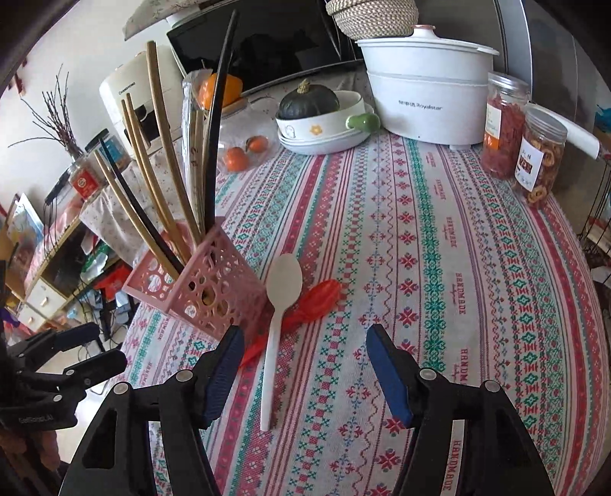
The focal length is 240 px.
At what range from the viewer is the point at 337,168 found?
0.319m

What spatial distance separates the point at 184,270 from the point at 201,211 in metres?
0.039

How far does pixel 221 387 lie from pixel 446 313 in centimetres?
17.1

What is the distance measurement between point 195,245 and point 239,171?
30.4cm

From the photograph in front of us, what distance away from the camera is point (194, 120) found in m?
0.097

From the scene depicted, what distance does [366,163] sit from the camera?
308 millimetres

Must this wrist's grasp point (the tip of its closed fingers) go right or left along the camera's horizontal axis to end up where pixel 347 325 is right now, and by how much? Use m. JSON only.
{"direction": "right", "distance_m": 0.032}

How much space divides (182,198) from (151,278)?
0.323 feet

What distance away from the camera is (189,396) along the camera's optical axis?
6.5 cm

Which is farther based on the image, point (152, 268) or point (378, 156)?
point (378, 156)

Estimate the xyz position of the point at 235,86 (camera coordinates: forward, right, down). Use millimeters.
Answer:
(295, -121, -308)

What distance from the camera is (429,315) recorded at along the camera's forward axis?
17.0cm

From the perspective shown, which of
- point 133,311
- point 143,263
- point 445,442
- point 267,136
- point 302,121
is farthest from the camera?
point 133,311

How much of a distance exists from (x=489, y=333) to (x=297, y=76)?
60.0 centimetres

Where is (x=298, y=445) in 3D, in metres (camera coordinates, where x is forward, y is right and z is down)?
(0.139, -0.006, 0.131)

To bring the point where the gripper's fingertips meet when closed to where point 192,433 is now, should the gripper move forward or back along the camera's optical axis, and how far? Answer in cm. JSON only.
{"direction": "back", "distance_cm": 8.1}

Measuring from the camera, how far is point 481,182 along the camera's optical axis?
0.230 metres

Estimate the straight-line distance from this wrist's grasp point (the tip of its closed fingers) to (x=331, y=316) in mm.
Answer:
71

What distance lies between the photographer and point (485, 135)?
8.23 inches

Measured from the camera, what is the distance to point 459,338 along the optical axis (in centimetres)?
15.0

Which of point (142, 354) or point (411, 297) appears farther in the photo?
point (142, 354)

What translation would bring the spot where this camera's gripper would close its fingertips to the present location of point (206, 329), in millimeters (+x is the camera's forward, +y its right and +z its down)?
(23, -73, 7)

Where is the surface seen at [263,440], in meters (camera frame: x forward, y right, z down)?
(0.145, -0.034, 0.134)

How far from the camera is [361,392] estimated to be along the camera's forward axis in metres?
0.152

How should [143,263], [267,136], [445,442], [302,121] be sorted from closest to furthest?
[445,442] < [143,263] < [302,121] < [267,136]

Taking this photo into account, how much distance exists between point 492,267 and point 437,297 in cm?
7.0

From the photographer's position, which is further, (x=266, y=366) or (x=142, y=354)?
(x=142, y=354)
